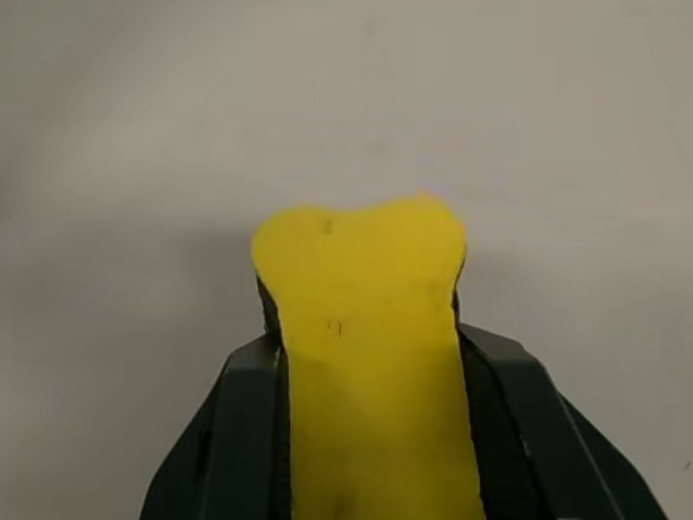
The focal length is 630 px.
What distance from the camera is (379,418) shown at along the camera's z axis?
8.1 centimetres

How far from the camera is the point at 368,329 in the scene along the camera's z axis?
0.090m

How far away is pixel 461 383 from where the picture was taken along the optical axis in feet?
0.279

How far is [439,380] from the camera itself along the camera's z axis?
0.085 meters

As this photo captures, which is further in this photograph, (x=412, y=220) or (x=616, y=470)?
(x=412, y=220)

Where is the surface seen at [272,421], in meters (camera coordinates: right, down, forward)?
(-0.008, 0.018, 0.068)

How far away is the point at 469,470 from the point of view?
0.078m

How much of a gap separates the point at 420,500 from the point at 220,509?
28 mm

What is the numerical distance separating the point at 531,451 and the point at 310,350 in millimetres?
34

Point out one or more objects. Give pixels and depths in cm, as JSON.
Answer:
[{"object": "eraser", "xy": [373, 440], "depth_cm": 7.9}]

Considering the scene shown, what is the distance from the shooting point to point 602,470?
66 mm

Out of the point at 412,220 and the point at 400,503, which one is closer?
the point at 400,503

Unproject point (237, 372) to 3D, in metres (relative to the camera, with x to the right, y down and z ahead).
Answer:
(-0.014, 0.014, 0.079)

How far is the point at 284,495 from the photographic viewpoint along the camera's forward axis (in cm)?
6.8

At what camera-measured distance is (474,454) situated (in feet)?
0.258
